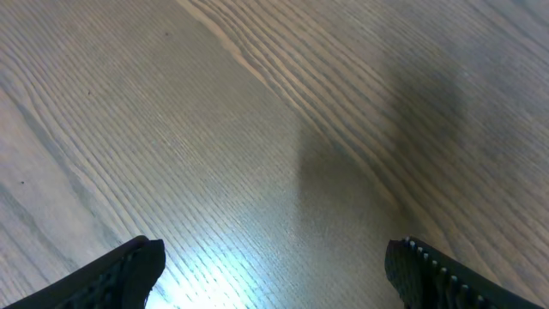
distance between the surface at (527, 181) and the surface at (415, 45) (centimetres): 15
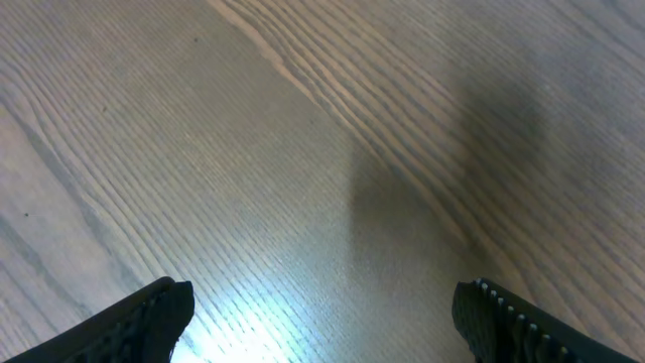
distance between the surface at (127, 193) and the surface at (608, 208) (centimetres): 36
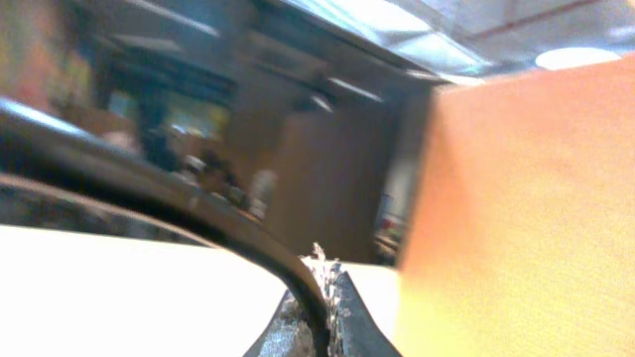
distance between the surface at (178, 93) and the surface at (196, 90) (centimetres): 14
